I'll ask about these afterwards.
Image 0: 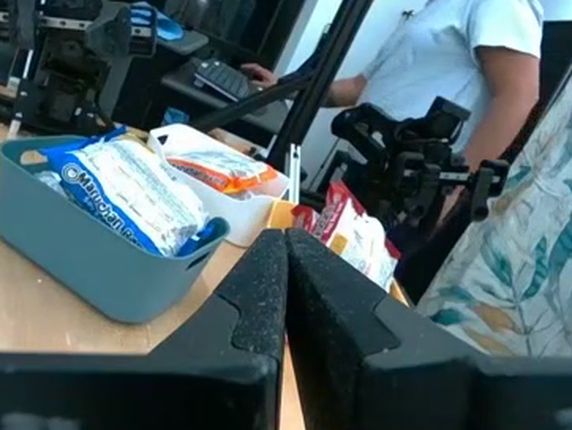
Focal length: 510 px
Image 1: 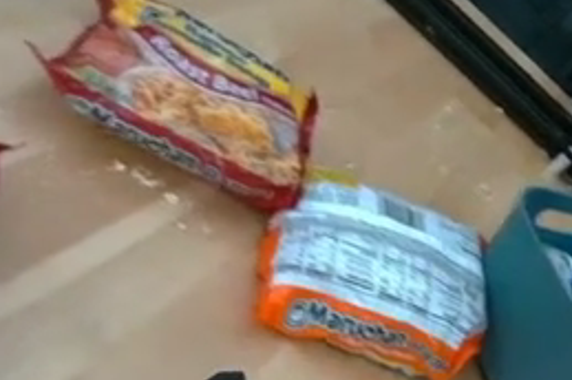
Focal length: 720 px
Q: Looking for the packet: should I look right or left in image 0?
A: Left
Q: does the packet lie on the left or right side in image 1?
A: Left
